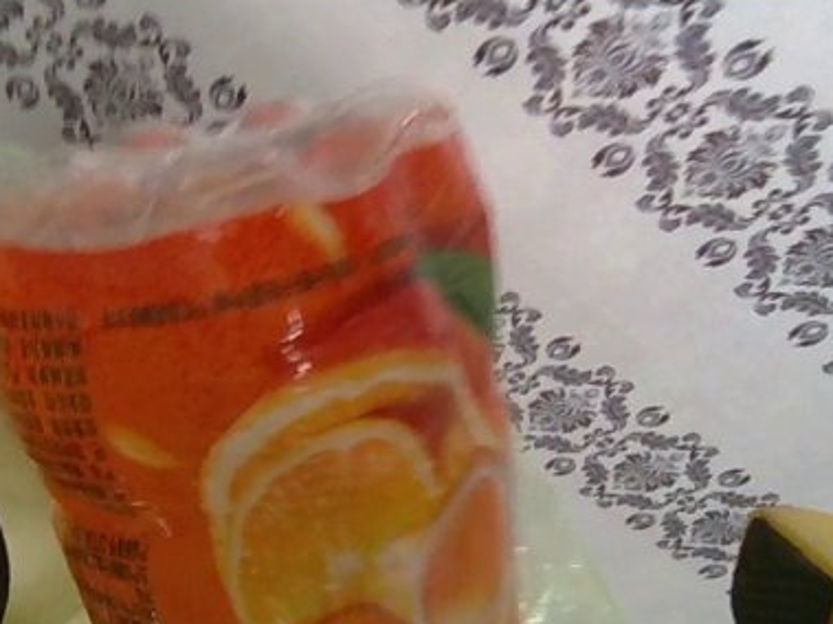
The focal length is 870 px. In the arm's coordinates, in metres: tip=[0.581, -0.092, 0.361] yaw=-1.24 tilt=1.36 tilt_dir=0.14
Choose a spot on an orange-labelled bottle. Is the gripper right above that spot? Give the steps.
Orange-labelled bottle: pixel (258, 420)
Spot straight below the gripper: (370, 544)
Offset right in the image ≈ -0.022 m
Offset up in the image ≈ 0.001 m
Image right, in the arm's axes = (cos(yaw), sin(yaw)) = (cos(-1.24), sin(-1.24)) = (0.325, -0.946)
Image up, in the arm's axes = (-sin(yaw), cos(yaw)) = (0.946, 0.325)
Move = offset right · image right + offset up · image up = -0.022 · (0.325, -0.946) + 0.001 · (0.946, 0.325) = (-0.006, 0.021) m
Target = tip + move = (0.581, -0.092) + (-0.006, 0.021) = (0.575, -0.071) m
Length of the move = √((-0.006)² + 0.021²) = 0.022 m
Lined up (within 0.02 m)? 0.022 ≥ 0.02, so no
